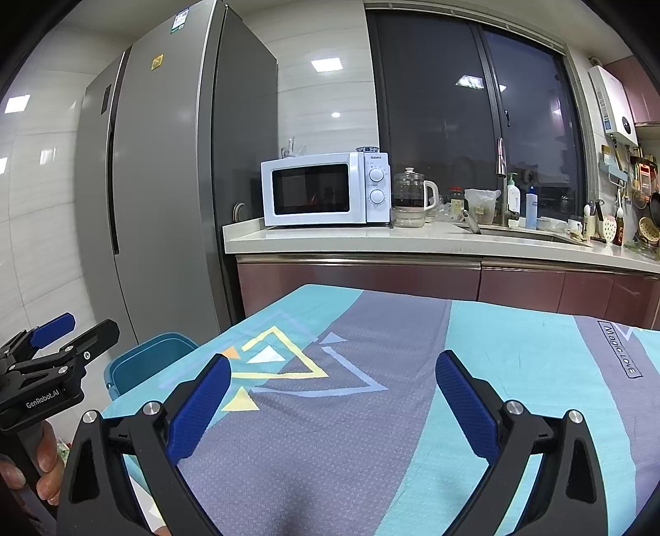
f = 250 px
- Compare point 251,429 with point 474,255: which one is closer to the camera?
- Point 251,429.
- is the camera less than 40 centimetres away from point 494,279
(Y/N)
- N.
- Give me the depth of point 401,76. I need it in cm.
- Approx. 95.8 centimetres.
- Out of point 319,111 and point 466,310, which is closer in?
- Point 466,310.
- How far is point 531,233 from point 474,255? I need it in cm.
- Approx. 61.7 centimetres.
